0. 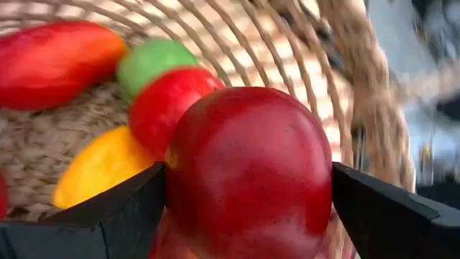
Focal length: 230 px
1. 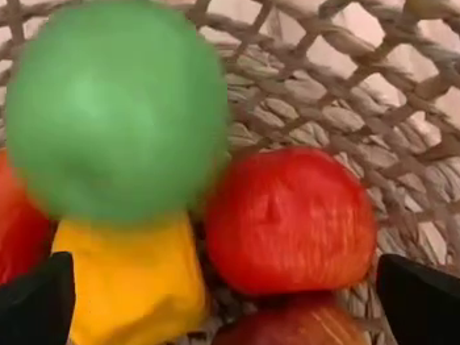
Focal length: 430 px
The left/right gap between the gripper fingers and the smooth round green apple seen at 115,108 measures 3.2 centimetres to the left.
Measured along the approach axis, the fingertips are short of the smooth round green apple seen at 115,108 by 2.1 centimetres.
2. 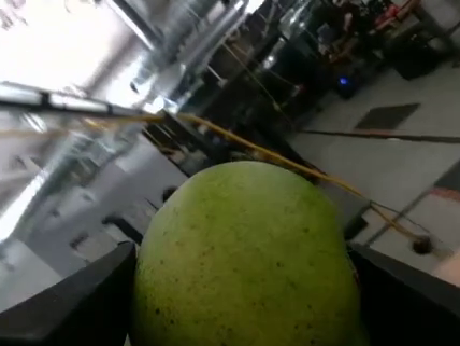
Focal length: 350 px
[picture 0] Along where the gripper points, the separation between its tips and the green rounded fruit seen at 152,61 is 11.7 centimetres.
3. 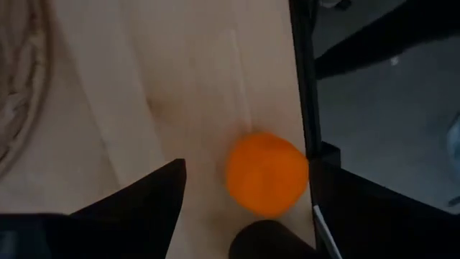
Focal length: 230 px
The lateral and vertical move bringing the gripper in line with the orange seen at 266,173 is 2.2 centimetres to the right and 5.8 centimetres down.
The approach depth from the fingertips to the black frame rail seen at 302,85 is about 18.2 centimetres.
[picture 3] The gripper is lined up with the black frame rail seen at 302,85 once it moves 7.3 centimetres to the right and 1.2 centimetres up.
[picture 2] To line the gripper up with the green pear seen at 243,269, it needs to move 0.3 centimetres to the left.
